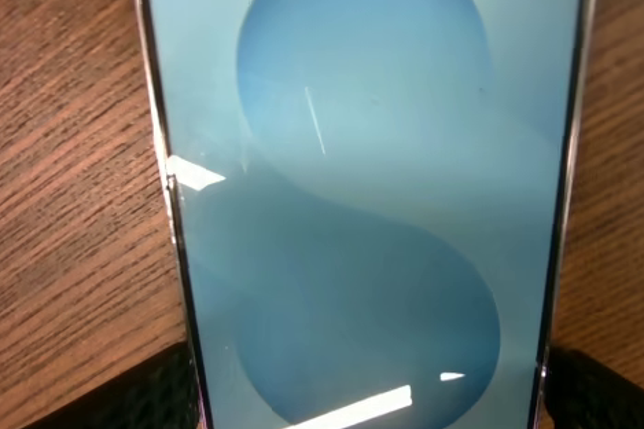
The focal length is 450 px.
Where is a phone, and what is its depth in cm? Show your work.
Pixel: (370, 208)
Edge pixels: (168, 207), (567, 207)
Size in the image = 567 - 168 = 399 px
Actual size ≈ 7.7 cm
Depth = focal length · actual size / size in the image = 450 · 7.7 / 399 = 8.7 cm
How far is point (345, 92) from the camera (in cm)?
7.7
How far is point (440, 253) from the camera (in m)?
0.086
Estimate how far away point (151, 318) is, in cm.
9.5
